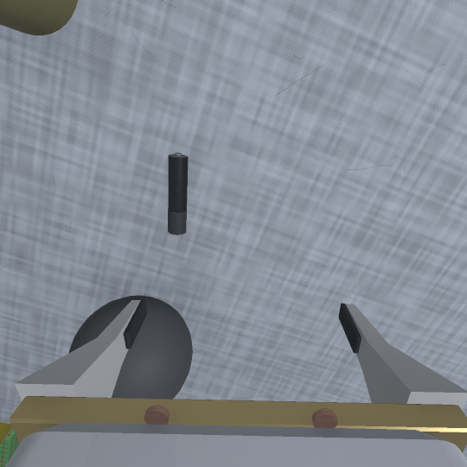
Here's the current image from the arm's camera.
* **L/R of the ball w.r.t. gripper:** left
* **sideways and up-down fingertip shift to the battery:** left by 3.6 centimetres, up by 2.4 centimetres
* **gap fingertips the surface at (267, 100):** 10.6 centimetres
* **TCP lateral offset to the surface at (452, 365):** right by 15.5 centimetres
* **fingertips to the battery along approach axis:** 6.7 centimetres
* **remaining stroke from the fingertips to the ball:** 2.2 centimetres
